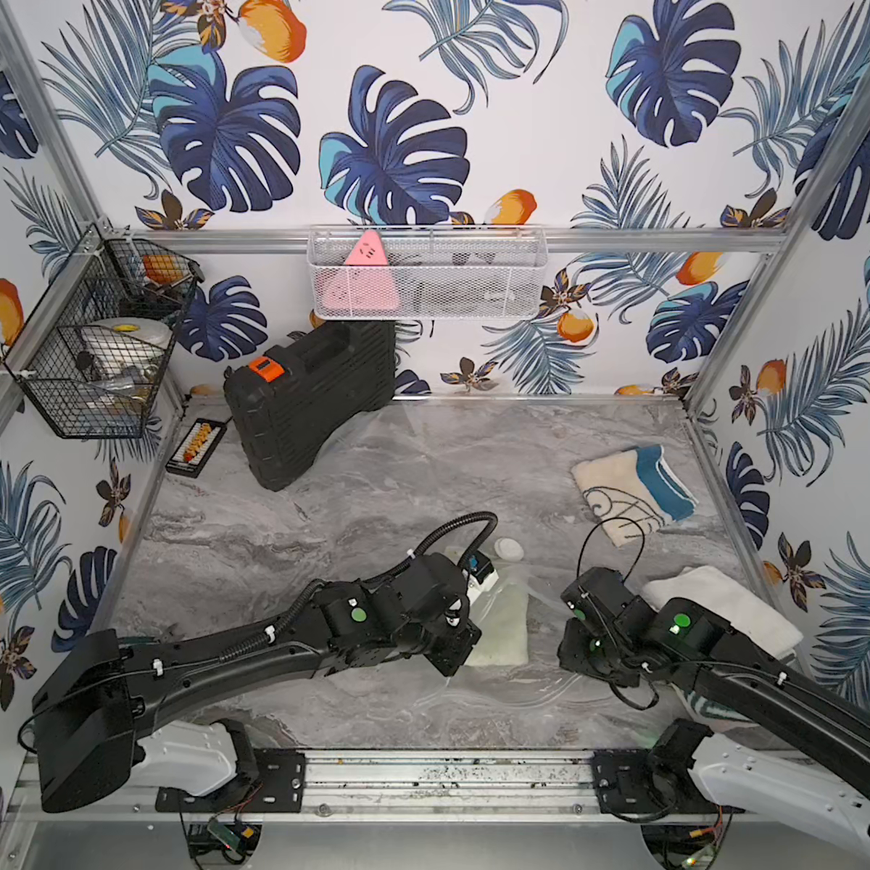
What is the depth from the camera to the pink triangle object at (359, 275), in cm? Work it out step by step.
Opposite edges: (359, 238), (359, 312)
Physical size ≈ 11.9 cm
Size in the image = 312 − 238 = 74 px
Focal length ≈ 540 px
Distance from the camera = focal length × physical size ÷ size in the image = 540 × 11.9 ÷ 74 = 86.8 cm
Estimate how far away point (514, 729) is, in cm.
80.8
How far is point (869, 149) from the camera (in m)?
0.80
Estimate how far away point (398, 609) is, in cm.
57.6
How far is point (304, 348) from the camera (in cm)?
93.3
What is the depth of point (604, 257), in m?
0.99
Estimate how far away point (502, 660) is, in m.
0.83
